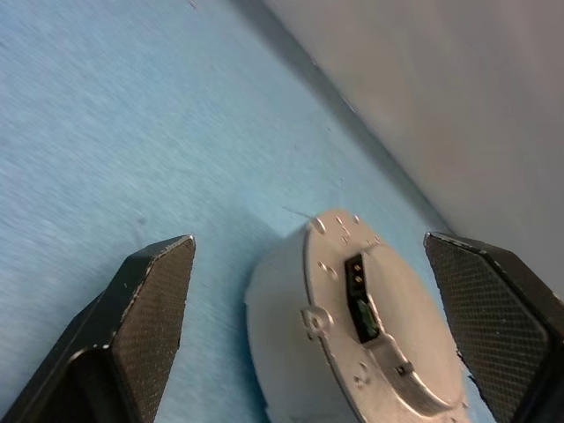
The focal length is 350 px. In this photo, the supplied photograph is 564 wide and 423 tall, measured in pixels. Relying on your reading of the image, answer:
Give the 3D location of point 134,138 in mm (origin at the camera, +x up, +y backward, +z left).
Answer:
(29, -133, 57)

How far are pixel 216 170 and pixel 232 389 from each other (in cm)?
9.5

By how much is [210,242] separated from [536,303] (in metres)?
0.105

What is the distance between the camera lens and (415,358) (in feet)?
0.353

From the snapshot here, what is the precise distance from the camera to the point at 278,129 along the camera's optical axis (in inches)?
10.02

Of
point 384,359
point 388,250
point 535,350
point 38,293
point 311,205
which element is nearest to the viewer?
point 535,350

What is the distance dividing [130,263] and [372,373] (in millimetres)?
75

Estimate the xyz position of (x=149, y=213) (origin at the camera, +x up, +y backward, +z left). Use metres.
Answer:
(0.000, -0.122, 0.047)

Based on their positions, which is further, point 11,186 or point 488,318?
point 11,186

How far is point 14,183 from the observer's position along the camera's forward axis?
0.095 metres

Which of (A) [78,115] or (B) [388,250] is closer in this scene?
(A) [78,115]

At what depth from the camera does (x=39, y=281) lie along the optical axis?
0.280 feet

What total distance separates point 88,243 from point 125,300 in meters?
0.046

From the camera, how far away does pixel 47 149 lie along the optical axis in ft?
0.349

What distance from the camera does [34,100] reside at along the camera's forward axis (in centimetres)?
11.1

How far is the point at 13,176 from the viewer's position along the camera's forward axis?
0.313 feet

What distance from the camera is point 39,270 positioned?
3.43 inches

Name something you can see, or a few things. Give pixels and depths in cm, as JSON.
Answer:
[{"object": "lid", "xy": [378, 326], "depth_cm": 10.5}]
